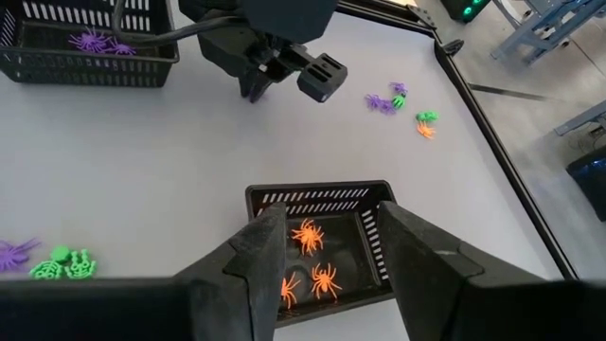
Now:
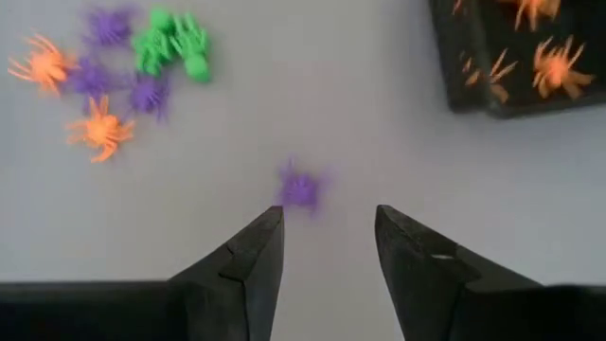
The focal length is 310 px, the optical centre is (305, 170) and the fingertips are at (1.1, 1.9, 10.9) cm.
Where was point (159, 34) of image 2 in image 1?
[56, 265]
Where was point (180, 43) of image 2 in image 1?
[72, 271]
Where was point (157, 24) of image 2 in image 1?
[57, 258]
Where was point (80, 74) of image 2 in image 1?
out of view
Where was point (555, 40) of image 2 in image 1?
[322, 265]
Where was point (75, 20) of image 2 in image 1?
out of view
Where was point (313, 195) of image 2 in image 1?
out of view
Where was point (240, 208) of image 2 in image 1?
out of view
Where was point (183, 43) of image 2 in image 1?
[75, 272]
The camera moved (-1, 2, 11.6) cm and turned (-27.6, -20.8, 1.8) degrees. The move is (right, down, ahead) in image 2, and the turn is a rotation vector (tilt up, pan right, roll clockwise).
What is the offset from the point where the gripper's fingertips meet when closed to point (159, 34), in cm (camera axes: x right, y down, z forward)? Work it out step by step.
Same point in image 1: (56, 265)
Lens distortion: small
With the camera's turn undone = (56, 265) rotated by (27.6, 20.8, -1.8) degrees = (209, 112)
Disparity in y = 112 - 34 = 78 px
Pixels from centre = 112 - 170 = -58 px
Depth = (focal length * move down - pixels from centre * move ahead) / disparity = (310 * 2 - (-58) * 11.6) / 78 = (620 - (-672.8)) / 78 = 1292.8 / 78 = 16.6 cm
Right of the camera = (x - centre x) * depth / focal length = (159 - 305) * 16.6 / 310 = -7.8 cm
Down from the camera = (y - centre y) * depth / focal length = (34 - 170) * 16.6 / 310 = -7.3 cm
Offset = (right, down, depth) - fingertips = (-7.8, -7.3, 16.6) - (1.1, 1.9, 10.9) = (-8.9, -9.2, 5.7) cm
Between the fingers? no
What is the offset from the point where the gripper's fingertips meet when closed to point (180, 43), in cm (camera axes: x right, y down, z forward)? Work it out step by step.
Same point in image 1: (72, 271)
Lens distortion: small
With the camera's turn undone = (72, 271) rotated by (27.6, 20.8, -1.8) degrees = (221, 117)
Disparity in y = 117 - 43 = 74 px
Pixels from centre = 117 - 170 = -53 px
Depth = (focal length * move down - pixels from centre * move ahead) / disparity = (310 * 2 - (-53) * 11.6) / 74 = (620 - (-614.8)) / 74 = 1234.8 / 74 = 16.7 cm
Right of the camera = (x - centre x) * depth / focal length = (180 - 305) * 16.7 / 310 = -6.7 cm
Down from the camera = (y - centre y) * depth / focal length = (43 - 170) * 16.7 / 310 = -6.8 cm
Offset = (right, down, depth) - fingertips = (-6.7, -6.8, 16.7) - (1.1, 1.9, 10.9) = (-7.8, -8.7, 5.8) cm
Between the fingers? no
